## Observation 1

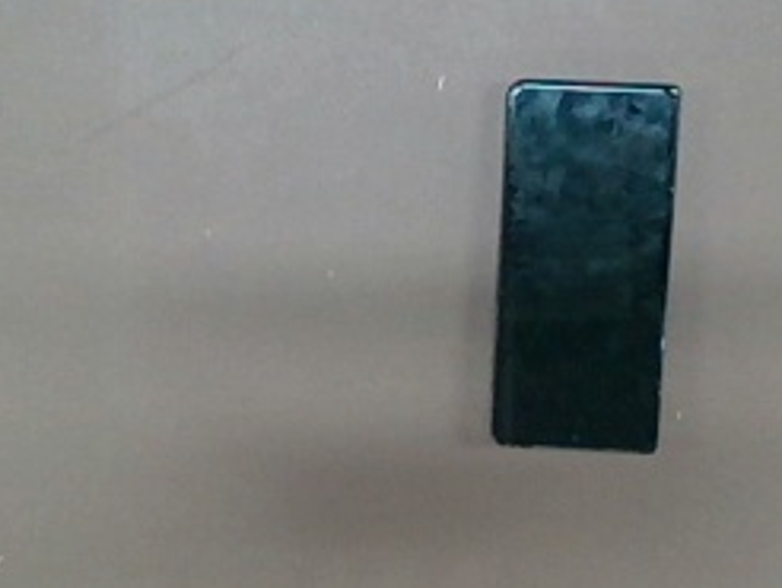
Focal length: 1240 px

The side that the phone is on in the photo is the right.
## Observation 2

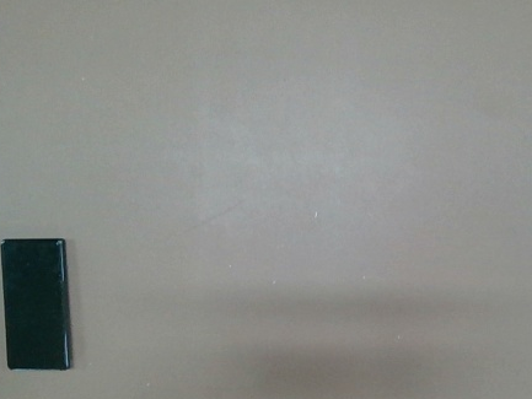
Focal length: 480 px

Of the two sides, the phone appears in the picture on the left.
